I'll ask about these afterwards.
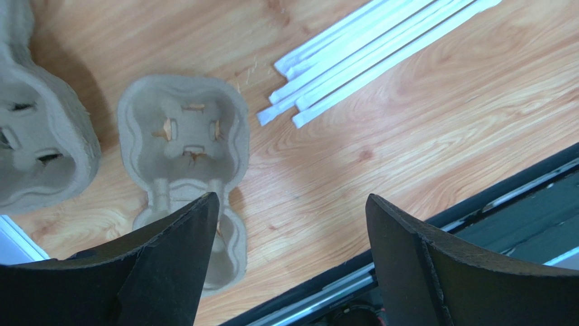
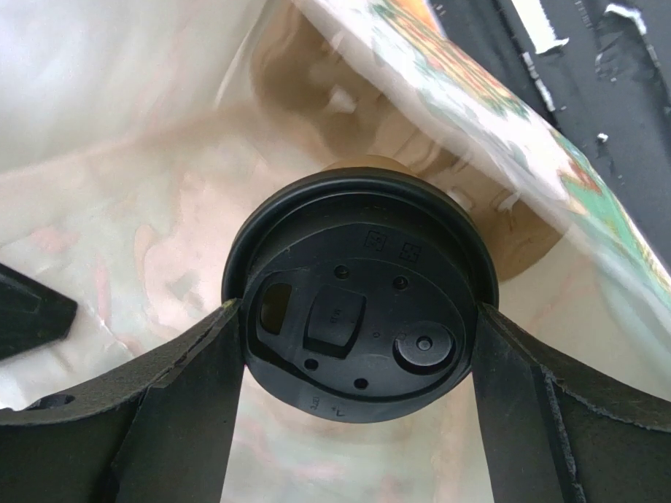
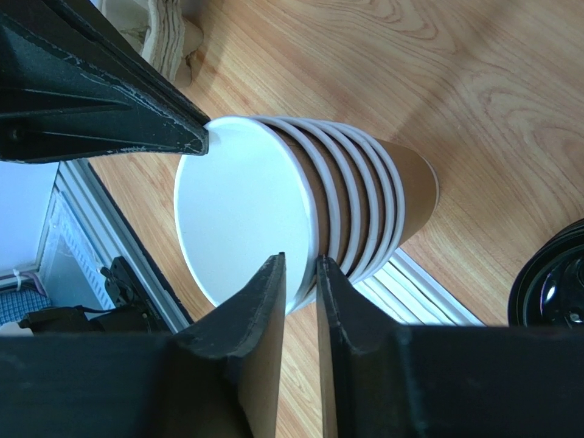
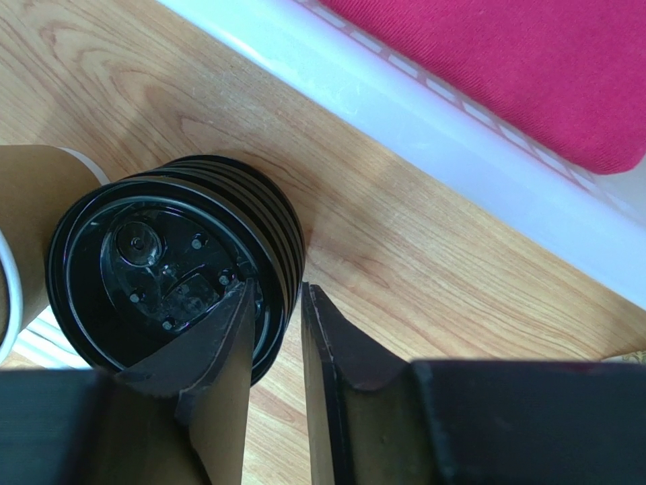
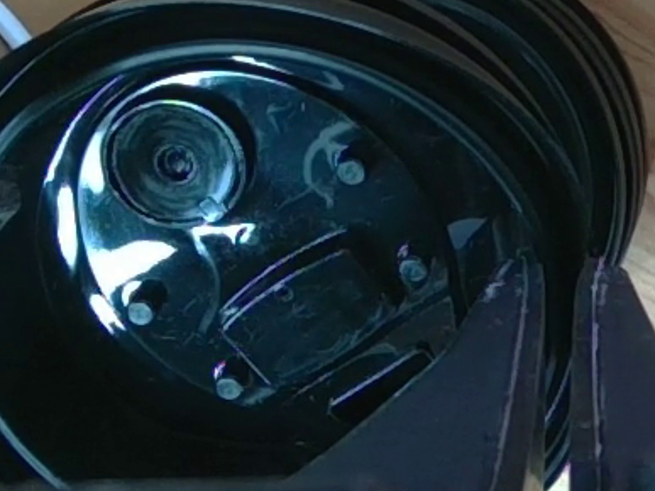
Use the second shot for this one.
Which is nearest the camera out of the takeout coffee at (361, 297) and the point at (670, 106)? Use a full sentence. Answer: When the takeout coffee at (361, 297) and the point at (670, 106) are compared by distance to the camera, the closer is the takeout coffee at (361, 297).
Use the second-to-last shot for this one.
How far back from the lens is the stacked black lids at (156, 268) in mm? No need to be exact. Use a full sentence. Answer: Measured from the camera, the stacked black lids at (156, 268) are 157 mm away.
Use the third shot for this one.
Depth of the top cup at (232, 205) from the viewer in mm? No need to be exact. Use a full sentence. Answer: Seen from the camera, the top cup at (232, 205) lies at a depth of 192 mm.
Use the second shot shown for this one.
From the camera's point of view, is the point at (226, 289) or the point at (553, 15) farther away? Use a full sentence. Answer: Checking the point at (553, 15) against the point at (226, 289), the farther from the camera turns out to be the point at (553, 15).
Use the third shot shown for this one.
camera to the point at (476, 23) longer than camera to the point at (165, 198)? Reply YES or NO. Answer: NO.
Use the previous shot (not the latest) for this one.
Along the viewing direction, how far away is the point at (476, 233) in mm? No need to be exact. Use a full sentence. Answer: The photo places the point at (476, 233) at a depth of 208 mm.
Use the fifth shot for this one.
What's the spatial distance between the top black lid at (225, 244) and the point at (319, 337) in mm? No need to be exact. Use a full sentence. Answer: The top black lid at (225, 244) and the point at (319, 337) sit about 19 mm from each other.
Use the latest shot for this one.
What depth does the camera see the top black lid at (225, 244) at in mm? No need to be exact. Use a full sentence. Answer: The z-distance from the camera to the top black lid at (225, 244) is 161 mm.
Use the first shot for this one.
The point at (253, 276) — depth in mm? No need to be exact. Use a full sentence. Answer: In camera coordinates, the point at (253, 276) has a depth of 350 mm.
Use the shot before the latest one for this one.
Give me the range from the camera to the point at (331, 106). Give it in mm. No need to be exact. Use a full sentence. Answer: The range from the camera to the point at (331, 106) is 93 mm.
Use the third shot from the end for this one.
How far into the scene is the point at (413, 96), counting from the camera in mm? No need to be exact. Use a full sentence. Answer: The distance from the camera to the point at (413, 96) is 268 mm.
